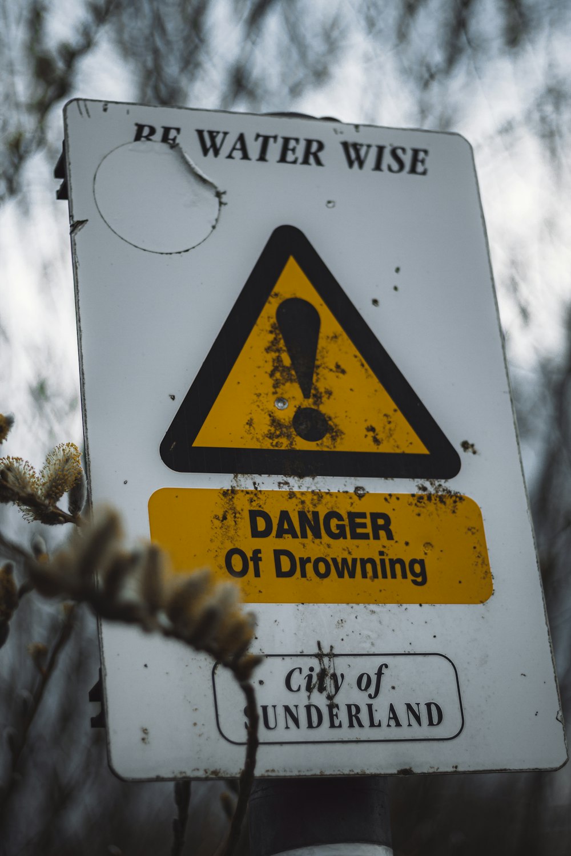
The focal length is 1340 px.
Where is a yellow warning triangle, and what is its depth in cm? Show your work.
Location: (302, 385)
Opposite edges: (217, 339), (454, 472)
Apparent size = sqrt((454 - 217)^2 + (472 - 339)^2) = 272 px
True size ≈ 19.3 cm
Distance from the camera = focal length * true size / apparent size = 1340 * 19.3 / 272 = 95.1 cm
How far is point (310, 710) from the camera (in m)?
0.855
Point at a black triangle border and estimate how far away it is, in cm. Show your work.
Location: (300, 460)
Opposite edges: (218, 336), (449, 477)
Apparent size = sqrt((449 - 218)^2 + (477 - 336)^2) = 271 px
True size ≈ 19.2 cm
Distance from the camera = focal length * true size / apparent size = 1340 * 19.2 / 271 = 94.9 cm
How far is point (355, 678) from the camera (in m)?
0.868
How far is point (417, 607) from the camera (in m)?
0.901
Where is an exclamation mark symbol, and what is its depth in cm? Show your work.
Location: (303, 360)
Opposite edges: (294, 297), (313, 441)
Apparent size = sqrt((313 - 294)^2 + (441 - 297)^2) = 145 px
True size ≈ 10.5 cm
Distance from the camera = focal length * true size / apparent size = 1340 * 10.5 / 145 = 97.0 cm
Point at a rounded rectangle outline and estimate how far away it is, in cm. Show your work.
Location: (348, 741)
Opposite edges: (215, 711), (461, 701)
Apparent size = sqrt((461 - 215)^2 + (711 - 701)^2) = 246 px
True size ≈ 15.6 cm
Distance from the camera = focal length * true size / apparent size = 1340 * 15.6 / 246 = 85.0 cm
